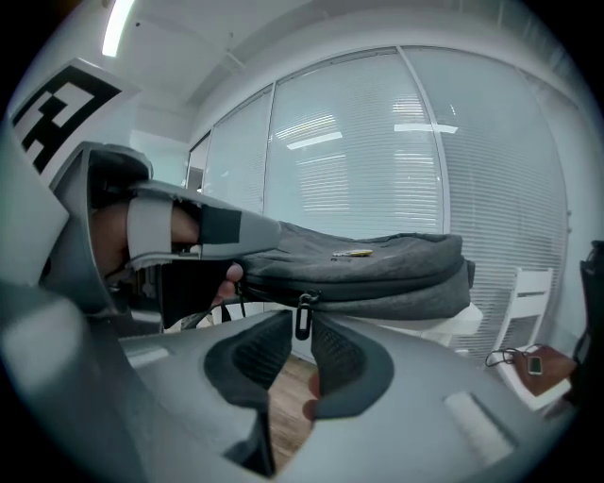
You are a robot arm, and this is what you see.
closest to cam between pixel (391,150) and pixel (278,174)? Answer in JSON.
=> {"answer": "pixel (391,150)"}
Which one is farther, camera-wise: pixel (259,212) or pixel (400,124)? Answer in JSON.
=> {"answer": "pixel (259,212)"}
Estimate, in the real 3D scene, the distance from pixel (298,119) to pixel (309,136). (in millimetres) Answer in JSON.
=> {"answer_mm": 208}
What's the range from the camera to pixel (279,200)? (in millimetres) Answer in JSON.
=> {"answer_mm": 982}
